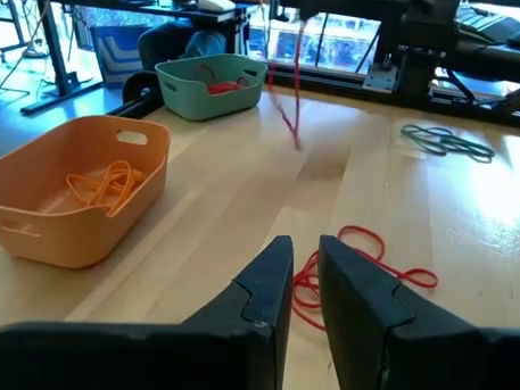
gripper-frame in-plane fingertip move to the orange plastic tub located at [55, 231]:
14.8 centimeters to the left, then 5.2 centimeters down.
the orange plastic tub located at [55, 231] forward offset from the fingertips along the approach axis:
11.7 centimeters.
